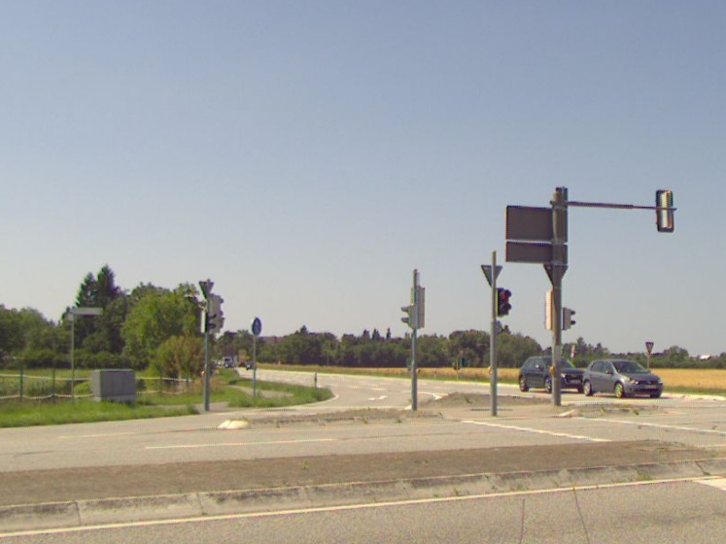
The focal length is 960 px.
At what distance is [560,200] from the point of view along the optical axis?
29640 mm

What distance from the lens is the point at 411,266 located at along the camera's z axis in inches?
1066

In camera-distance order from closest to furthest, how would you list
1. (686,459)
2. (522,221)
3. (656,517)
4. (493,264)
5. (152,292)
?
(656,517)
(686,459)
(493,264)
(522,221)
(152,292)

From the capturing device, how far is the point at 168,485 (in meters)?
8.14

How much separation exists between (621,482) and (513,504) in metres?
1.77

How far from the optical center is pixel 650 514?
304 inches

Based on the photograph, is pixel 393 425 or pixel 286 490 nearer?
pixel 286 490

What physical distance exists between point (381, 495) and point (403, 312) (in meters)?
18.2

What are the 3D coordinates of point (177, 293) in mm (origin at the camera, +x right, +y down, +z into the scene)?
(-14480, 1739, 75941)

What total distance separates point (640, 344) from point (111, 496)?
175 ft

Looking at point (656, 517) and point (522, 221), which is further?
point (522, 221)

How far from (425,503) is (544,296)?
2184cm

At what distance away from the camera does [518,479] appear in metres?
9.55

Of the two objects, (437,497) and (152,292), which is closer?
(437,497)

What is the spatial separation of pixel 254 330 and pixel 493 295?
12008 mm

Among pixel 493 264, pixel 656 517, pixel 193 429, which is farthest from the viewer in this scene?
pixel 493 264

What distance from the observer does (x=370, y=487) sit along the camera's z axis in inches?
347

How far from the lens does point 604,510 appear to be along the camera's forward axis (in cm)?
786

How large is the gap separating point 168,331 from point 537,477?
194ft

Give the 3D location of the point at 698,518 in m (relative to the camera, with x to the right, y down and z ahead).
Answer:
(2.75, 1.94, 7.61)

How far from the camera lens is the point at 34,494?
770cm

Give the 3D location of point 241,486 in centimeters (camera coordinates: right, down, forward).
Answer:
(-106, 181, 840)

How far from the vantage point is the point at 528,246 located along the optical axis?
29.3 metres
